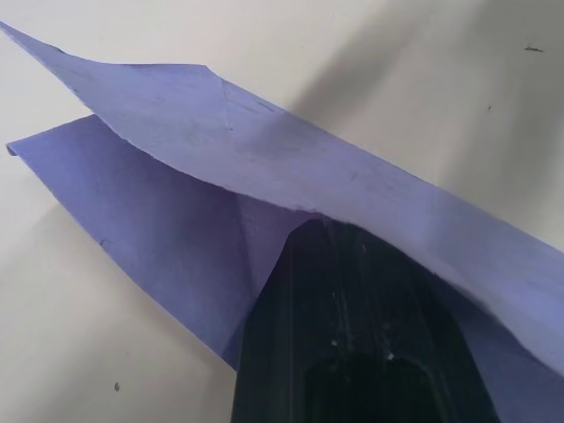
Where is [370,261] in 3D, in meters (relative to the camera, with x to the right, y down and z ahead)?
(0.015, 0.009, 0.071)

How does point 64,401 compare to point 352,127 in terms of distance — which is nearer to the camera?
point 64,401

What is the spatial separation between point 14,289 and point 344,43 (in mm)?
133

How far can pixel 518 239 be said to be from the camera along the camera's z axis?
0.11 m

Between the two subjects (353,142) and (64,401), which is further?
(353,142)

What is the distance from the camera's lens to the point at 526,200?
0.12 metres

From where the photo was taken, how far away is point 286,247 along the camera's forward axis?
7.7 cm

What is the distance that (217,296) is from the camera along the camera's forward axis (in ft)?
0.29

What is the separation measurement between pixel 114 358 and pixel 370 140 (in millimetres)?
91

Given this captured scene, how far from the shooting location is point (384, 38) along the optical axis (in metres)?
0.16

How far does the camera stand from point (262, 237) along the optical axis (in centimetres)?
9.6

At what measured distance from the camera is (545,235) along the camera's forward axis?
11.1 cm

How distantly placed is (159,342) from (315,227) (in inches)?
1.70

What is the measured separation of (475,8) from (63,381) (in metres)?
0.19

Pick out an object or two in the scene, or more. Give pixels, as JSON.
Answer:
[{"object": "paper", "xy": [278, 177]}]

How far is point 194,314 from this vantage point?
0.09 meters

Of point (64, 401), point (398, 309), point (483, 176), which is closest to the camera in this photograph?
point (398, 309)

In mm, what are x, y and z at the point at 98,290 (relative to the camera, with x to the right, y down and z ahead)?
(-43, 18, 98)
